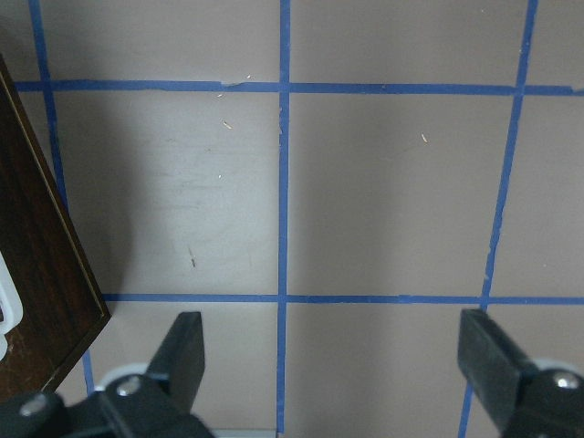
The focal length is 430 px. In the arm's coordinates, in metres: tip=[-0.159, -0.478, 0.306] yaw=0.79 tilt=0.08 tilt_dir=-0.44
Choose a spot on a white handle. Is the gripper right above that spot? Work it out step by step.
White handle: at (11, 305)
Going straight down, the gripper lands at: (308, 173)
Error right in the image ≈ -0.219 m
Error up in the image ≈ -0.060 m
Image right, in the arm's axes = (cos(yaw), sin(yaw)) = (cos(0.79), sin(0.79)) = (0.704, 0.710)
Image up, in the arm's axes = (-sin(yaw), cos(yaw)) = (-0.710, 0.704)
Move = error right × image right + error up × image up = -0.219 × (0.704, 0.710) + (-0.060) × (-0.710, 0.704) = (-0.112, -0.198) m
Goal = tip + move = (-0.159, -0.478) + (-0.112, -0.198) = (-0.271, -0.676) m
Distance to move = √((-0.112)² + (-0.198)²) = 0.227 m
Lined up (within 0.02 m)? 0.227 ≥ 0.02, so no
